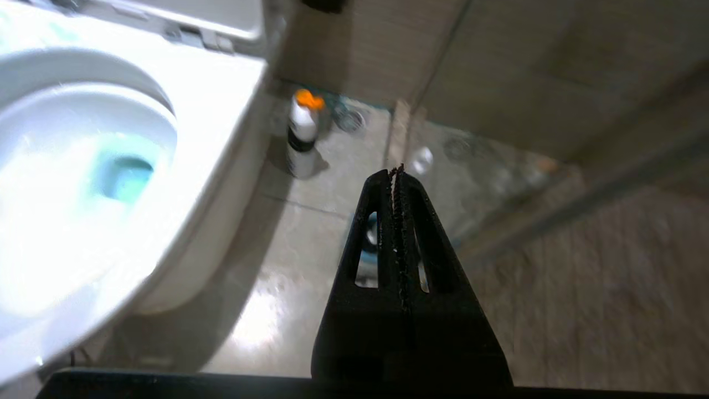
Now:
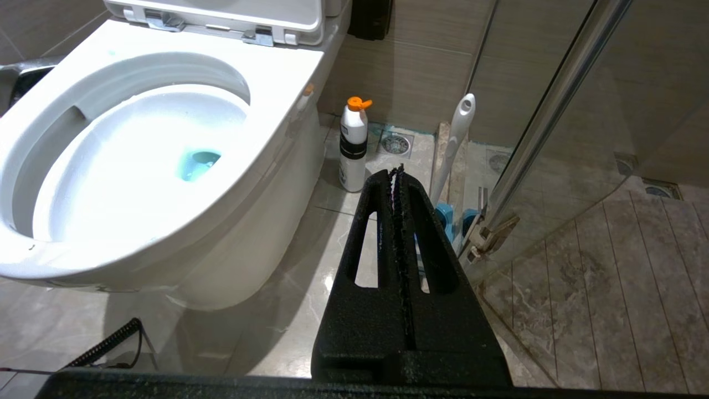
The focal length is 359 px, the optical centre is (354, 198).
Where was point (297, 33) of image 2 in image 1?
[233, 39]
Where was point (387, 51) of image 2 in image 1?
[344, 22]
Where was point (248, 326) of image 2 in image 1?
[191, 329]
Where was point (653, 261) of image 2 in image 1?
[575, 257]
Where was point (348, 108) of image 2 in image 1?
[297, 104]
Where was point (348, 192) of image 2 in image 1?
[296, 178]
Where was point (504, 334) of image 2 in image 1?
hidden
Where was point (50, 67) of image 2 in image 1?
out of view
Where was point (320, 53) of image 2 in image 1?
[262, 61]
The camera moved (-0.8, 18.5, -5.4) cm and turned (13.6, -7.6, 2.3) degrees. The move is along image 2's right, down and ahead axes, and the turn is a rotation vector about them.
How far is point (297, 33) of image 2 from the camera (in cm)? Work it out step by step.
Match in image 1: (233, 39)
Lens distortion: small
Corrected for the turn = (233, 39) rotated by (-13.6, 7.6, -2.3) degrees = (287, 140)
Parallax in y = 140 − 33 = 107 px
Pixels from centre = 140 − 198 = -58 px
Depth = (focal length × move down − pixels from centre × move ahead) ÷ parallax = (359 × 18.5 − (-58) × (-5.4)) ÷ 107 = (6641.5 − 313.2) ÷ 107 = 6328.3 ÷ 107 = 59.1 cm
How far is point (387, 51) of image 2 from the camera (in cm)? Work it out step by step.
Match in image 1: (344, 22)
Lens distortion: small
Corrected for the turn = (344, 22) rotated by (-13.6, 7.6, -2.3) degrees = (386, 117)
Parallax in y = 117 − 51 = 66 px
Pixels from centre = 117 − 198 = -81 px
Depth = (focal length × move down − pixels from centre × move ahead) ÷ parallax = (359 × 18.5 − (-81) × (-5.4)) ÷ 66 = (6641.5 − 437.4) ÷ 66 = 6204.1 ÷ 66 = 94.0 cm
